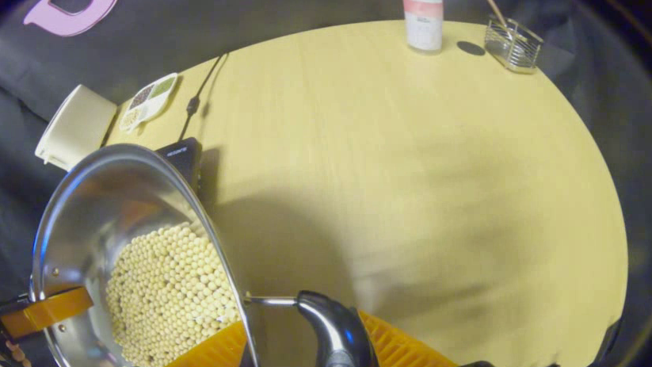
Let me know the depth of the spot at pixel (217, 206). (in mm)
316 mm
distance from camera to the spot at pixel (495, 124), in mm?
292 mm
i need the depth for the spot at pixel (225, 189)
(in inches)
12.8 in
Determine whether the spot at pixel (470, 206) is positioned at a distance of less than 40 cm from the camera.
yes
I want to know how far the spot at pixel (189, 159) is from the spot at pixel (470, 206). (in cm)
34.1 cm
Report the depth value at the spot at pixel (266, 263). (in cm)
26.6 cm
